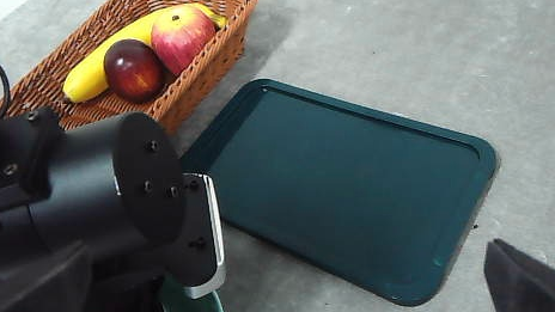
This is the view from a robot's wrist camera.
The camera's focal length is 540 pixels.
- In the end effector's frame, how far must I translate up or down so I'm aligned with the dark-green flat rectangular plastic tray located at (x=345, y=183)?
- 5.5 in down.
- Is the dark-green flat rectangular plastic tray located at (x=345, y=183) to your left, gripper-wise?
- No.
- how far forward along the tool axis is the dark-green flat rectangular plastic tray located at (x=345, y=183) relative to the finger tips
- 12.3 in.
